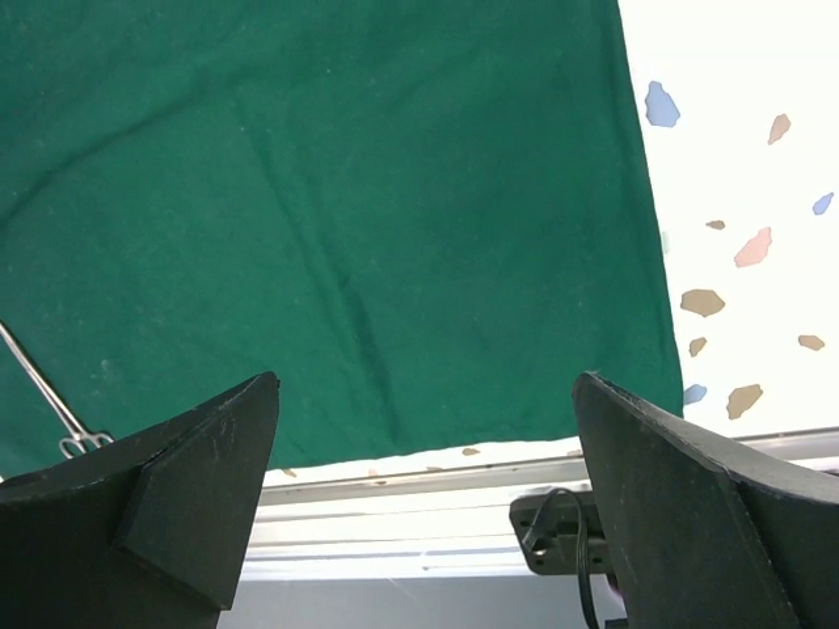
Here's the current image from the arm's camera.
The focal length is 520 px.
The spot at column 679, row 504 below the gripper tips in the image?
Yes.
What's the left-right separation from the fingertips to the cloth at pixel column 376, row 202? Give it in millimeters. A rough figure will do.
I'd say 27 mm to the left.
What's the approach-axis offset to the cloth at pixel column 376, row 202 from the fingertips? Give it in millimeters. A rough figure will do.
I'd say 138 mm.
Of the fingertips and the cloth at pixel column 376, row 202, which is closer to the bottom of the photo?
The fingertips are closer to the bottom edge than the cloth at pixel column 376, row 202.
